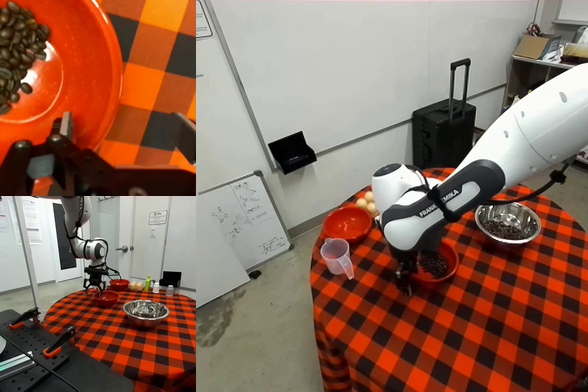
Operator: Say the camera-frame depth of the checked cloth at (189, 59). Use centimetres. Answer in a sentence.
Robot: The distance from the camera to the checked cloth at (189, 59) is 20.9 cm.
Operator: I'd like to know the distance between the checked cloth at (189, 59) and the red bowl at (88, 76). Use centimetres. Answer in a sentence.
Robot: As the crow flies, the checked cloth at (189, 59) to the red bowl at (88, 76) is 11.1 cm.
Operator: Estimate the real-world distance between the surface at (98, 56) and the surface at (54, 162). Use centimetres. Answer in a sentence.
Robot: From the surface at (98, 56) to the surface at (54, 162) it is 8.1 cm.
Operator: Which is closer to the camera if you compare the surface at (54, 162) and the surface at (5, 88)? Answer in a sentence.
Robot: Between the surface at (5, 88) and the surface at (54, 162), the nearer to the camera turns out to be the surface at (54, 162).
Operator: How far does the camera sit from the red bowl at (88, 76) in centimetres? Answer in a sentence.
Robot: The range from the camera to the red bowl at (88, 76) is 16.5 cm.
